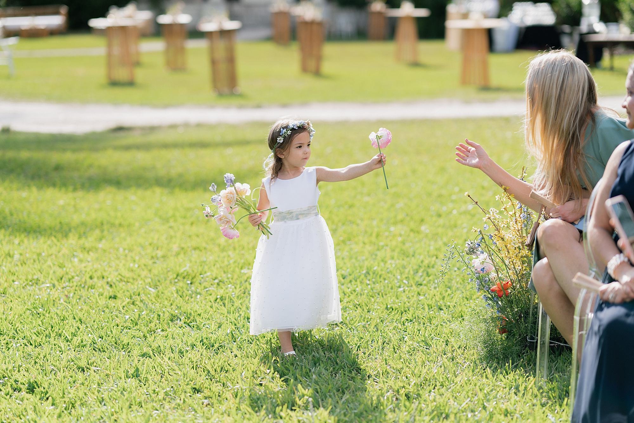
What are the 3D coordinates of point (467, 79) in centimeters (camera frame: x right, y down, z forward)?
(335, -293, 1462)

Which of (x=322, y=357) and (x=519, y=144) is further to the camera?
(x=519, y=144)

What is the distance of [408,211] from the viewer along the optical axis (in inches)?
235

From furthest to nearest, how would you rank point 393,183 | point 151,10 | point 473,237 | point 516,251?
point 151,10 > point 393,183 > point 473,237 > point 516,251

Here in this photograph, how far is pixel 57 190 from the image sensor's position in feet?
22.7

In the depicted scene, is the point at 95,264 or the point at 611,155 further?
the point at 95,264

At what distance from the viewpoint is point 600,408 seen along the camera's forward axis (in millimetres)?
2270

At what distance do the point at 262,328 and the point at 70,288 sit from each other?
5.63 ft

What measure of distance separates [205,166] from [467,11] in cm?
1800

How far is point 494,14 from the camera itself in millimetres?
23703

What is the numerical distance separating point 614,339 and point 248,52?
2260cm

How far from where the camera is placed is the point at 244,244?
5305mm

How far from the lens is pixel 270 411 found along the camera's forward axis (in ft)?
9.45

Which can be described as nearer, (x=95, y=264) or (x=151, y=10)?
(x=95, y=264)

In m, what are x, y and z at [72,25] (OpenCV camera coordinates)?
(-12.87, -9.78, 34.69)

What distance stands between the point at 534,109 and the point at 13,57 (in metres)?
22.3

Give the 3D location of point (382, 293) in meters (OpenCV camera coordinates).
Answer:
(0.42, 0.52, 4.21)

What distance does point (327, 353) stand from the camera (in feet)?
11.2

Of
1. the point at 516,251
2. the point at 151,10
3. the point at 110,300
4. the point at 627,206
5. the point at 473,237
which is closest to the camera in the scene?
the point at 627,206

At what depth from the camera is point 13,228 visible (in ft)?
18.5

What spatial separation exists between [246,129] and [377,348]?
727 cm

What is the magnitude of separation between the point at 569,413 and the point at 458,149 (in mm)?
1389

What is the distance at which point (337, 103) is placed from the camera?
12.8m
